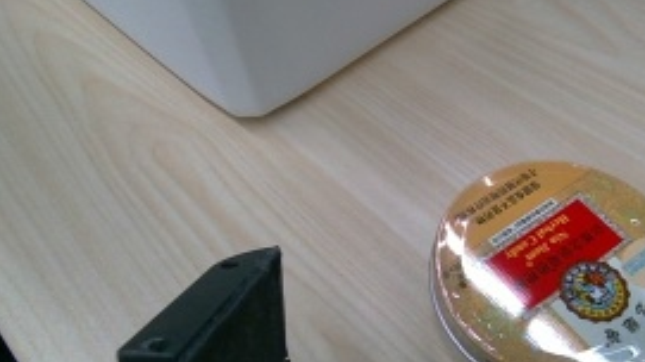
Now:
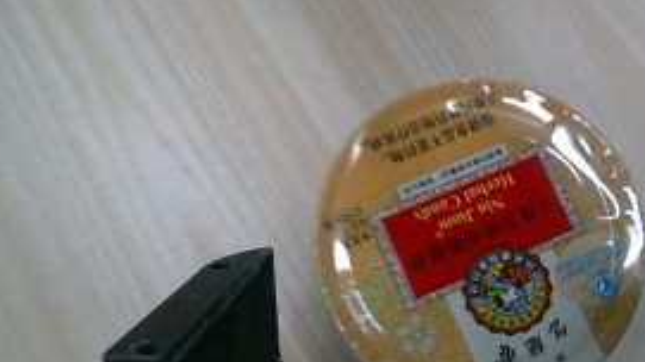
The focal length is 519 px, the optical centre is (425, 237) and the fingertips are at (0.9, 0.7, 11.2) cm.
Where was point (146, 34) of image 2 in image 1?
[260, 203]
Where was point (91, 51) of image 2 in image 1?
[222, 223]
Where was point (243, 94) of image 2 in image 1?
[340, 226]
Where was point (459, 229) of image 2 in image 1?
[542, 257]
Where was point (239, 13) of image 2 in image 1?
[324, 176]
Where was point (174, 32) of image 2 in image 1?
[281, 198]
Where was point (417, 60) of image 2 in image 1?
[459, 177]
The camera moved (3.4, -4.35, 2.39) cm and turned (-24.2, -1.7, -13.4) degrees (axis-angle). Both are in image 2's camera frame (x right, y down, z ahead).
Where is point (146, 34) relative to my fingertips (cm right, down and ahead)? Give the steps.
In image 1: (260, 203)
Lens distortion: small
Without the rotation = (260, 203) rotated by (24.2, 1.7, 13.4) degrees = (296, -78)
Parallax in x = 296 - 146 = 150 px
Pixels from centre = 296 - 425 = -129 px
Depth = (focal length * move right - pixels from centre * move ahead) / parallax = (519 * 3.4 - (-129) * 2.39) / 150 = (1764.6 - (-308.31)) / 150 = 2072.91 / 150 = 13.8 cm
Right of the camera = (x - centre x) * depth / focal length = (146 - 425) * 13.8 / 519 = -7.4 cm
Down from the camera = (y - centre y) * depth / focal length = (34 - 237) * 13.8 / 519 = -5.4 cm
Offset = (right, down, depth) - fingertips = (-7.4, -5.4, 13.8) - (0.9, 0.7, 11.2) = (-8.3, -6.1, 2.6) cm
Between the fingers? no
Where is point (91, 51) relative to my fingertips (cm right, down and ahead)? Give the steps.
In image 1: (222, 223)
Lens distortion: small
Without the rotation = (222, 223) rotated by (24.2, 1.7, 13.4) degrees = (252, -63)
Parallax in x = 252 - 91 = 161 px
Pixels from centre = 252 - 425 = -173 px
Depth = (focal length * move right - pixels from centre * move ahead) / parallax = (519 * 3.4 - (-173) * 2.39) / 161 = (1764.6 - (-413.47)) / 161 = 2178.07 / 161 = 13.5 cm
Right of the camera = (x - centre x) * depth / focal length = (91 - 425) * 13.5 / 519 = -8.7 cm
Down from the camera = (y - centre y) * depth / focal length = (51 - 237) * 13.5 / 519 = -4.8 cm
Offset = (right, down, depth) - fingertips = (-8.7, -4.8, 13.5) - (0.9, 0.7, 11.2) = (-9.6, -5.5, 2.3) cm
Between the fingers? no
